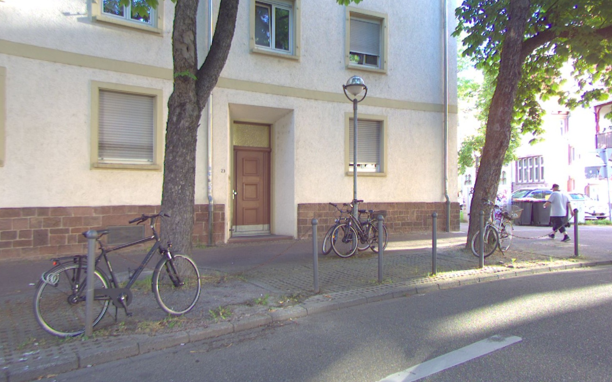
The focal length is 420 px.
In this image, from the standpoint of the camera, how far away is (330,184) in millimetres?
12012

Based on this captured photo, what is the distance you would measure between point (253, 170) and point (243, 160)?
388 millimetres

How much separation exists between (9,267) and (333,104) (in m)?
8.51

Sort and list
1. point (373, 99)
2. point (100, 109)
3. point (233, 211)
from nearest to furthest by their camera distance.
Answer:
point (100, 109) < point (233, 211) < point (373, 99)

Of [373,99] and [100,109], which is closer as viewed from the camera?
[100,109]

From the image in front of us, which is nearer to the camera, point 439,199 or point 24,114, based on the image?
point 24,114

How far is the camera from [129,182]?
910 cm

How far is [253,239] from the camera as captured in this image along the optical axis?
10.7 meters

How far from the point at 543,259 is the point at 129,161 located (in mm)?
9020

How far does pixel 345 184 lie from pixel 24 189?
7860mm

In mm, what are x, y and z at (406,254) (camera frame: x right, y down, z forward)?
(2144, 1312, 9118)

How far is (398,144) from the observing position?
13073mm

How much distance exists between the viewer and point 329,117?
1196cm

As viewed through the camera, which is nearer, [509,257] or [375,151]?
[509,257]

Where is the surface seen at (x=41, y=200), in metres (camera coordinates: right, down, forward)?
(-5.18, 0.18, 8.05)

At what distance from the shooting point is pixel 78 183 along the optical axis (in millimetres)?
8450

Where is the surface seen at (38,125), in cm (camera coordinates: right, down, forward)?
(-523, -124, 802)

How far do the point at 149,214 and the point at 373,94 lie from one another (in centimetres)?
931

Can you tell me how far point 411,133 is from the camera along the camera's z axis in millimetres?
13221

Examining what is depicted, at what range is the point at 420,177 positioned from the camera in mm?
13405

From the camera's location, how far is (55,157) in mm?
8210

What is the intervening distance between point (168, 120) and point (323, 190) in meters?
6.39

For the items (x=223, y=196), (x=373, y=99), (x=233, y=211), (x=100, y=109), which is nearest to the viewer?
(x=100, y=109)
